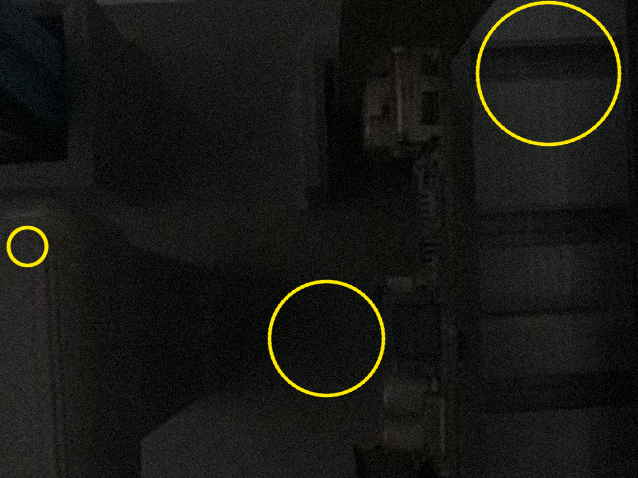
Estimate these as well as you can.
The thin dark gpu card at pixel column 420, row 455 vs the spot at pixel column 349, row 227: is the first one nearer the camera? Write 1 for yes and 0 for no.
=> 1
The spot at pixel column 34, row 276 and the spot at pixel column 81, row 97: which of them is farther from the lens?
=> The spot at pixel column 81, row 97
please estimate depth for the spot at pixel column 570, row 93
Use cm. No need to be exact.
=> 22 cm
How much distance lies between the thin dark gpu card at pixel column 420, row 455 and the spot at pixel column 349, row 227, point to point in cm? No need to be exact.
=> 8 cm
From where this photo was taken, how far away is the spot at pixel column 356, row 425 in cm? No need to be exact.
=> 22 cm
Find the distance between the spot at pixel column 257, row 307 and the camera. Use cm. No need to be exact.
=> 22 cm
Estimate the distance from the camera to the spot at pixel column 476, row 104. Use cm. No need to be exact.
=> 23 cm
